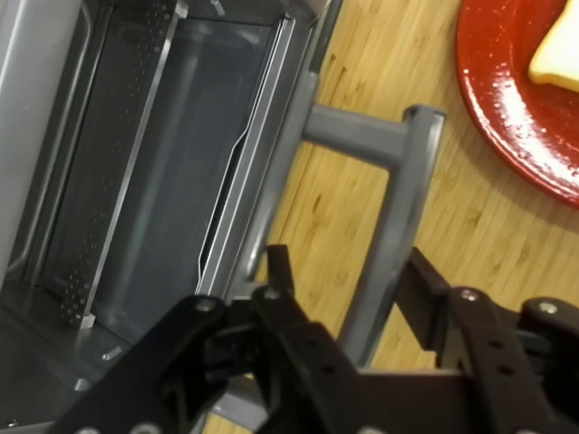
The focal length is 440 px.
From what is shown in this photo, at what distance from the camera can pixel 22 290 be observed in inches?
16.54

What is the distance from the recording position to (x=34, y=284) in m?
0.44

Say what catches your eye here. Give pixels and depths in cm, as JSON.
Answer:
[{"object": "grey handle bar", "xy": [403, 199], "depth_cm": 15.3}]

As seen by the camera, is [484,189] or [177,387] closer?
[177,387]

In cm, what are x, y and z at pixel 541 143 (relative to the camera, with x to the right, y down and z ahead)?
(17.1, -5.0, 31.2)

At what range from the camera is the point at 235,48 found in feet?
1.26

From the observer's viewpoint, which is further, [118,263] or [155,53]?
[118,263]

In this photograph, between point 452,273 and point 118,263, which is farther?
point 118,263

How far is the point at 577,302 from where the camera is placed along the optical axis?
304mm

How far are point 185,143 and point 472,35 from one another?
0.25 m

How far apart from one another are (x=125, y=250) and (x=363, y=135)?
31.6 centimetres

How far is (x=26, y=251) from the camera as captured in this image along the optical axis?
1.462 feet

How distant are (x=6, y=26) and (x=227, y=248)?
0.19m

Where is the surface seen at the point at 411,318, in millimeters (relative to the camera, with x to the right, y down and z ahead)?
(41, 35, 153)

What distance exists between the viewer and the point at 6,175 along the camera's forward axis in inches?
7.79

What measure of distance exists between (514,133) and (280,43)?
17.5 centimetres

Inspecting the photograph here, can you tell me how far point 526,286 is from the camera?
31.8 cm

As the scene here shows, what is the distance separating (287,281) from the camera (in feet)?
0.45
